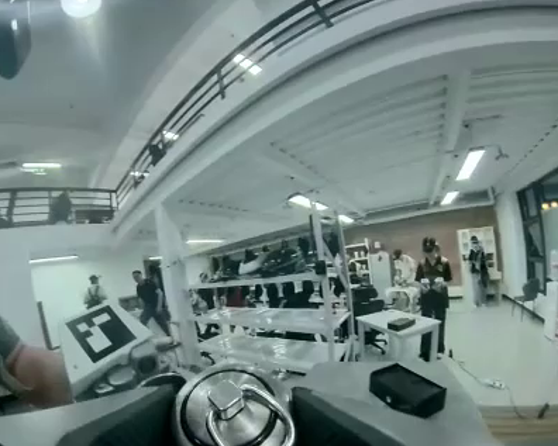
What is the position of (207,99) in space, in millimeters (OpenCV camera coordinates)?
(-865, -1711, 2741)

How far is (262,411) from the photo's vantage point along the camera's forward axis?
0.068 metres

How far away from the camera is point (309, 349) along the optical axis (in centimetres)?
202.3

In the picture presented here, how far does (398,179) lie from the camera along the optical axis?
14.204ft

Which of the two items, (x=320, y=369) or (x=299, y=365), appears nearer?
(x=320, y=369)

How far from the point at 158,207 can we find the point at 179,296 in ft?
4.501

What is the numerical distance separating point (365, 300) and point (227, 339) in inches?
83.98

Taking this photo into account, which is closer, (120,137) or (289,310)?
(289,310)

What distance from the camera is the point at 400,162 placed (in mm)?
3576

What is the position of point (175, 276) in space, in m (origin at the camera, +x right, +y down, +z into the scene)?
(-1.434, 0.699, 2.665)

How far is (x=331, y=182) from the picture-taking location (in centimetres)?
417.0

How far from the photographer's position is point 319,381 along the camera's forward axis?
30.91 inches

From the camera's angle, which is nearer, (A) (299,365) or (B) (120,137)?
(A) (299,365)

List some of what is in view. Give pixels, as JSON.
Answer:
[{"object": "railed mezzanine", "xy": [248, 62]}]

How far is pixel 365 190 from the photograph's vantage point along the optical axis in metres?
4.856

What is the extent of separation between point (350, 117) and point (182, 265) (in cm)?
278.1

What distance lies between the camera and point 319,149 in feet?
9.755

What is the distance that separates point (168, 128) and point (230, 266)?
2.571m
